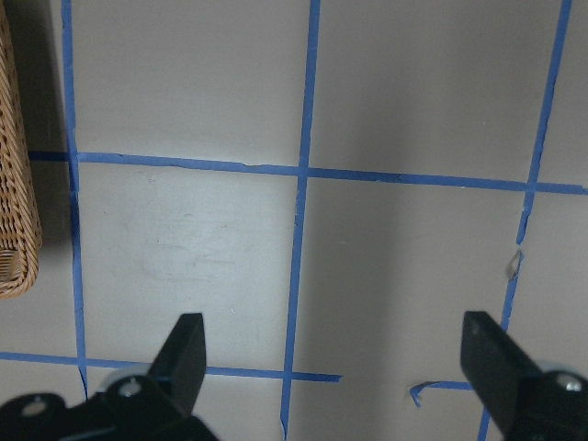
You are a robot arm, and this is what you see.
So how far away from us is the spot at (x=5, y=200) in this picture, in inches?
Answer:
15.9 inches
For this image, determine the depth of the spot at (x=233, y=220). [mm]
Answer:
459 millimeters
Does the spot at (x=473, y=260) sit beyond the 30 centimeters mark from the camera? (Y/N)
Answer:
Y
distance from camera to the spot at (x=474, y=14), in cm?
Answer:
41.6 centimeters
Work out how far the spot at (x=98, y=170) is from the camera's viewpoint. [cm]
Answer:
44.6 centimeters
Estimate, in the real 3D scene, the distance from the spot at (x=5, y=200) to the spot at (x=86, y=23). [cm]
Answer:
18.7 centimeters
